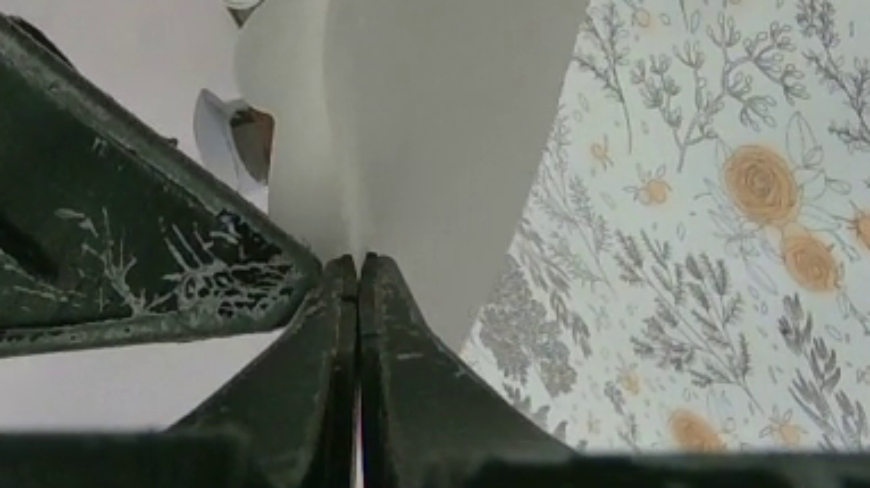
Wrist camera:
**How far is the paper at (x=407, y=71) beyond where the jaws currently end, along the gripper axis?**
~1.2 inches

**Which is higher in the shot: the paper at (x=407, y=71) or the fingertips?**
the paper at (x=407, y=71)

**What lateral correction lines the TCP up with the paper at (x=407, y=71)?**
right by 0.3 inches

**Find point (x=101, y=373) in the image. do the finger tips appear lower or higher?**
higher

